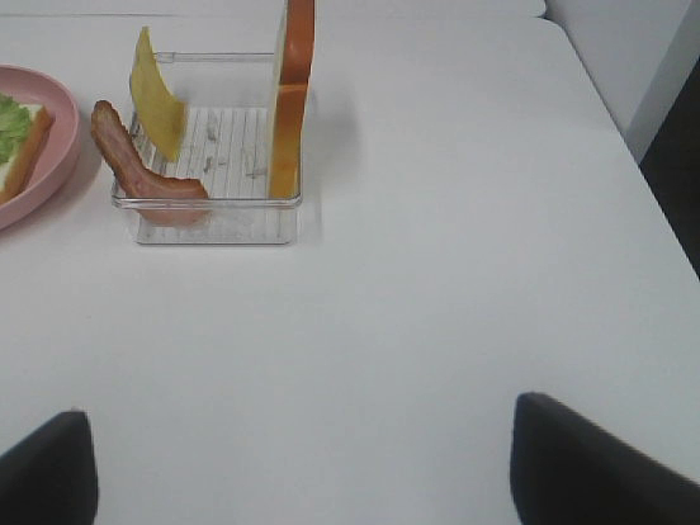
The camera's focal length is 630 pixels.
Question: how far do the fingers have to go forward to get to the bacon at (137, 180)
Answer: 34.9 centimeters

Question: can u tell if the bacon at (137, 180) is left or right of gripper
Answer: Left

